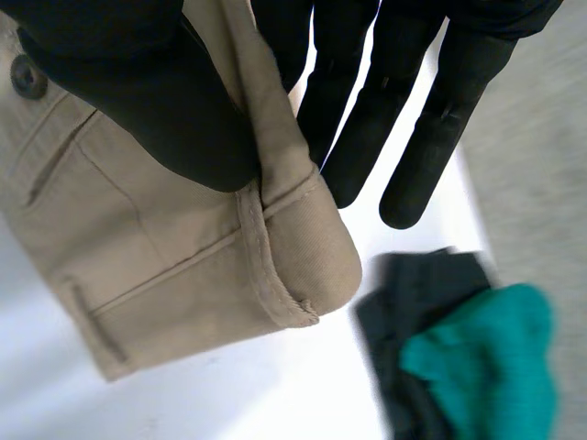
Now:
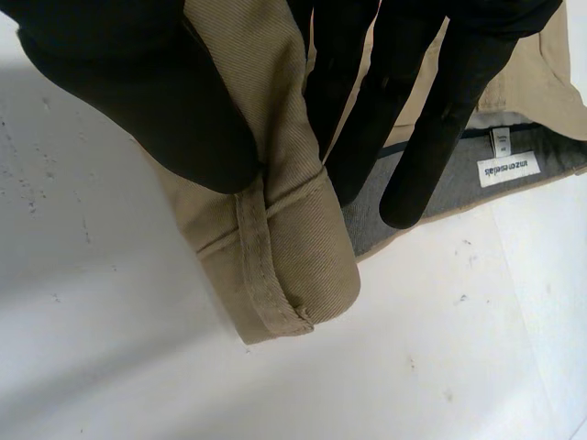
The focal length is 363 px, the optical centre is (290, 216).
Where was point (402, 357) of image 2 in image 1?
[143, 419]
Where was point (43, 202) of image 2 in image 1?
out of view
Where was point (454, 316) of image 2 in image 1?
[203, 377]
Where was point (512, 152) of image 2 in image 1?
hidden
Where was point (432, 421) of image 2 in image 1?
out of view
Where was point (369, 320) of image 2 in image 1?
[108, 392]
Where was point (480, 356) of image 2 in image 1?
[229, 406]
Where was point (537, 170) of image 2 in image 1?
hidden
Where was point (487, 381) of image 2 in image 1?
[236, 426]
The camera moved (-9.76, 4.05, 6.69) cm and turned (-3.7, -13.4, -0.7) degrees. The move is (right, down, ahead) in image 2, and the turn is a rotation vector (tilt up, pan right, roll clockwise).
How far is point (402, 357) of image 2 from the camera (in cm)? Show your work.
Match in image 1: (143, 419)
Lens distortion: small
Corrected for the turn = (143, 419) rotated by (3.7, 13.4, 0.7) degrees = (236, 377)
Disparity in x = 236 - 402 = -166 px
Pixels from centre = 236 - 290 = -54 px
Depth = (focal length * move right - pixels from centre * move ahead) / disparity = (363 * (-9.76) - (-54) * 6.69) / (-166) = (-3542.88 - (-361.26)) / (-166) = -3181.62 / (-166) = 19.2 cm
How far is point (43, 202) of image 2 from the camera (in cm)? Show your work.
Match in image 1: out of view, so can't triangulate
Depth ≈ 12.1 cm
